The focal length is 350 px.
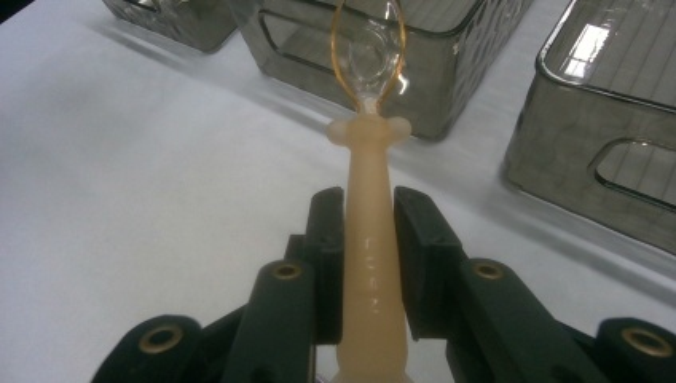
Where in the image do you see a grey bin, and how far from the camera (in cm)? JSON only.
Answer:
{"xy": [447, 72], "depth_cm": 15.7}

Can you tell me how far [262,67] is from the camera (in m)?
0.253

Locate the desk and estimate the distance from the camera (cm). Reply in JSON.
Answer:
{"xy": [120, 160], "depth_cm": 24.7}

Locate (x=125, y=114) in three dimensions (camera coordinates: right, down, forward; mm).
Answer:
(-167, -61, 270)

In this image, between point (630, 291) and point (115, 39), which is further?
point (115, 39)

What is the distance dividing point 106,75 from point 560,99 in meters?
0.338

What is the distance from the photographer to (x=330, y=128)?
0.345 ft

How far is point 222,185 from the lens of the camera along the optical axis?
220 millimetres

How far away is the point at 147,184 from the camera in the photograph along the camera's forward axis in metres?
0.232

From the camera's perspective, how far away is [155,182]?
0.231 meters

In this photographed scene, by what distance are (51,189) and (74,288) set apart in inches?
3.43

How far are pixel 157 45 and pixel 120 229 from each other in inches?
7.01

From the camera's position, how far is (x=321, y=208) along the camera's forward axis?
0.088 meters

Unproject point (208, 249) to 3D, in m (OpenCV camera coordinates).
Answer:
(-0.075, 0.034, 0.200)

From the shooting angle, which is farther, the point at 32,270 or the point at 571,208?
the point at 32,270

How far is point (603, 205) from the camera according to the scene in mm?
154

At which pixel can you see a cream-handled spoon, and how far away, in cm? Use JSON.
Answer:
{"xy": [370, 240], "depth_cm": 8.0}

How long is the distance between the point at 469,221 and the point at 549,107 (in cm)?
7.0

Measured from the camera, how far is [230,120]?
0.246m
